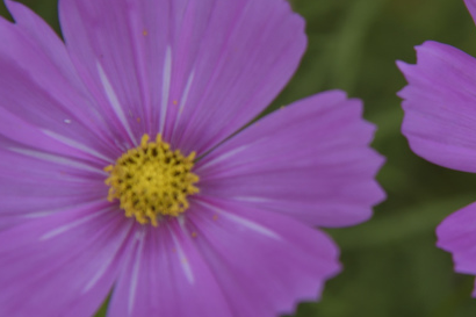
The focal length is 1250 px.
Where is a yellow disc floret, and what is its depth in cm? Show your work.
Pixel: (152, 181)
Endpoints: (106, 195), (192, 171)
Size in pixels = √((192 - 106)² + (195 - 171)²) = 89 px
True size ≈ 1.4 cm
Distance = focal length × true size / size in pixels = 1250 × 1.4 / 89 = 19.7 cm
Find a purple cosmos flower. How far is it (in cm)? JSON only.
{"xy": [138, 170], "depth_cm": 19.7}
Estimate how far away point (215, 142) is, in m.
0.196
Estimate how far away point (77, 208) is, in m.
0.193
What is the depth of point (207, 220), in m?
0.192
